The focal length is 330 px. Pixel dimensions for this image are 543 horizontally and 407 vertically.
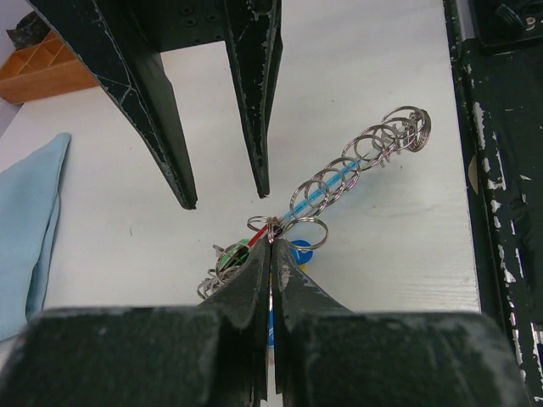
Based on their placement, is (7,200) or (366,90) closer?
(366,90)

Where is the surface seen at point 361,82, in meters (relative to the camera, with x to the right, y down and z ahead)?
(0.084, -0.118, 0.324)

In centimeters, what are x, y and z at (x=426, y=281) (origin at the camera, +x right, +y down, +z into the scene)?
(9.8, 5.2, 21.6)

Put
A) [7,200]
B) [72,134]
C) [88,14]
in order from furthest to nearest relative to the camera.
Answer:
[72,134] > [7,200] > [88,14]

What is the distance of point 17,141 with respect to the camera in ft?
1.765

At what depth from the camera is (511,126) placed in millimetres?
245

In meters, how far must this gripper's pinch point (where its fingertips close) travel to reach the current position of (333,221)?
0.121

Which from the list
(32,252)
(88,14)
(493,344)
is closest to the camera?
(493,344)

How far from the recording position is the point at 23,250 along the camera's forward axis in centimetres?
35.2

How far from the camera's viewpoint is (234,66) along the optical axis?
11.3 cm

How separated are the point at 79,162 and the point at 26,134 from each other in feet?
0.618

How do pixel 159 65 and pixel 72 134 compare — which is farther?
pixel 72 134

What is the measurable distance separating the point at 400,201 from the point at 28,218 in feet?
1.331

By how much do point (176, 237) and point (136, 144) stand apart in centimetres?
16.6

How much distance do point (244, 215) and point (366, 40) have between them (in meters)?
0.232

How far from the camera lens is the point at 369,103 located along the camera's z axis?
1.009 ft

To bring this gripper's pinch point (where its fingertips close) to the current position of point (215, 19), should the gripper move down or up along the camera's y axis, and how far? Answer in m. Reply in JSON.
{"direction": "up", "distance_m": 0.099}

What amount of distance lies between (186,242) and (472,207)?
23.5cm

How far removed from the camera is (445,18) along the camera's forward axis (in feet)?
1.075

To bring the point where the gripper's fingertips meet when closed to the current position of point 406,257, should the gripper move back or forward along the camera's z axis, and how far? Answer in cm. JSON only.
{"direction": "forward", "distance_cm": 7.9}

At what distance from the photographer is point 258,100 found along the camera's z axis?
0.120 meters

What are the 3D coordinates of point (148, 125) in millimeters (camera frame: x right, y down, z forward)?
(-47, -29, 121)

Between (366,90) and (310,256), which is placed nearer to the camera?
(310,256)

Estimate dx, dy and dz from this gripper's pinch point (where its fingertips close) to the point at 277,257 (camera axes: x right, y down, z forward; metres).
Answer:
(0.002, 0.000, -0.033)

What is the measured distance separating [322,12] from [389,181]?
26.5 cm

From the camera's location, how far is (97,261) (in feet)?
1.098

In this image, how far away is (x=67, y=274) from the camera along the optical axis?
1.119ft
